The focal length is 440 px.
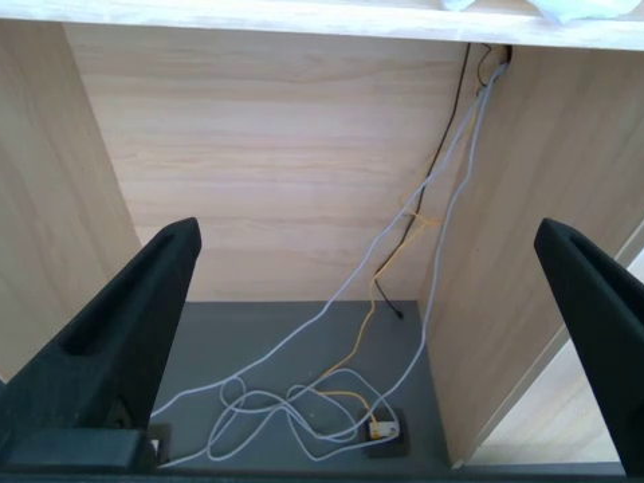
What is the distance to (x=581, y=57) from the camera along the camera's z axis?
585 millimetres

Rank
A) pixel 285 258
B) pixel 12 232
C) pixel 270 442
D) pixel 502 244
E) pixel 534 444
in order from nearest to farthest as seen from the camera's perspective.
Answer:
pixel 12 232 < pixel 502 244 < pixel 534 444 < pixel 270 442 < pixel 285 258

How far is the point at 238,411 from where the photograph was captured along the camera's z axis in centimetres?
108.0

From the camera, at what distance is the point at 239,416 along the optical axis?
1075 millimetres

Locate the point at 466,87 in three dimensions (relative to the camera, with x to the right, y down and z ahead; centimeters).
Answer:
(27.0, -28.3, 84.6)

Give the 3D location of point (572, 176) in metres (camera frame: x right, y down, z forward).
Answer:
(0.332, -0.085, 0.594)

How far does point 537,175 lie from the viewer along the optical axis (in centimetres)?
67.4

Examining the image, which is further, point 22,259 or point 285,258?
point 285,258

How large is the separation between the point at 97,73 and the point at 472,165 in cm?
71.7

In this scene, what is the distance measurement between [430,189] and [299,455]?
2.193ft

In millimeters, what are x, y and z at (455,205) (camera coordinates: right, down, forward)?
(296, -74, 997)

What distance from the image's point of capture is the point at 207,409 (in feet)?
3.550

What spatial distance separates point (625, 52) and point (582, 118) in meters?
0.089

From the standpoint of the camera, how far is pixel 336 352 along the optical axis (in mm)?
1185

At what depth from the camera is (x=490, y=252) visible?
2.728ft

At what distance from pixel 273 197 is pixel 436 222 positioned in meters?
0.392

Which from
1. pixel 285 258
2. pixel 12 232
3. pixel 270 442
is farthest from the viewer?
pixel 285 258

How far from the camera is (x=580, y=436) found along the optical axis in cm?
84.9

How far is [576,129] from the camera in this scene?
58.6 centimetres

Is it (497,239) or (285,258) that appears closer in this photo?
(497,239)

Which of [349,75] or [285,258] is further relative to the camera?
[285,258]

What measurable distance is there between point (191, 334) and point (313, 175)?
55.0cm

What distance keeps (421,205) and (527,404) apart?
481 millimetres
